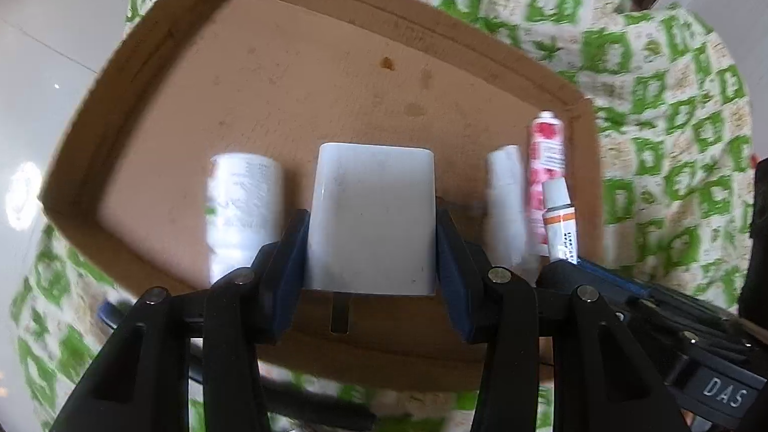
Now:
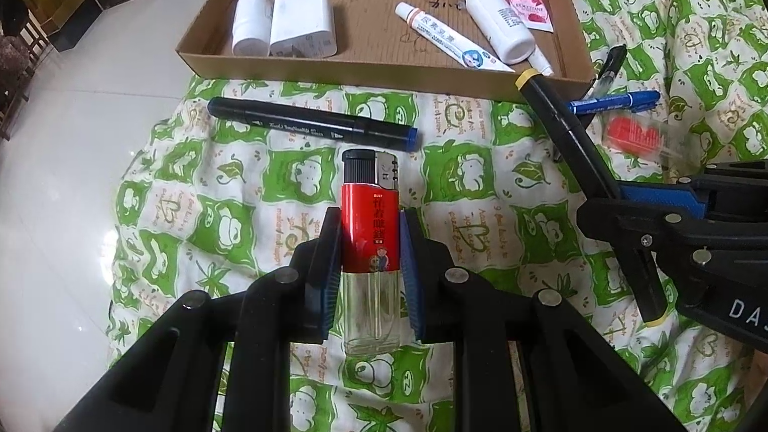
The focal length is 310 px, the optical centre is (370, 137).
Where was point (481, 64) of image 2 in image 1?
hidden
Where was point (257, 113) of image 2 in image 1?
hidden
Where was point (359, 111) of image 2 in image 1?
[307, 383]
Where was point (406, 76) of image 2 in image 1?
[381, 372]
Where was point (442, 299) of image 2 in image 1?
on the gripper
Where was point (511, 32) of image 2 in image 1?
hidden
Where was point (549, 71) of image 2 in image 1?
hidden
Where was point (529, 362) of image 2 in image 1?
on the gripper
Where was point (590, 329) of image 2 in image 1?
on the gripper
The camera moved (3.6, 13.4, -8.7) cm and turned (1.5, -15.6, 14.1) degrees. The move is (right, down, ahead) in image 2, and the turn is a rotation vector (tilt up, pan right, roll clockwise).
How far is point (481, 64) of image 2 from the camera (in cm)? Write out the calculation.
In image 1: hidden, so can't triangulate
Depth by eye ≈ 19.7 cm
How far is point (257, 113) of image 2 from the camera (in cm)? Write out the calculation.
In image 1: hidden, so can't triangulate
Depth by eye ≈ 19.0 cm
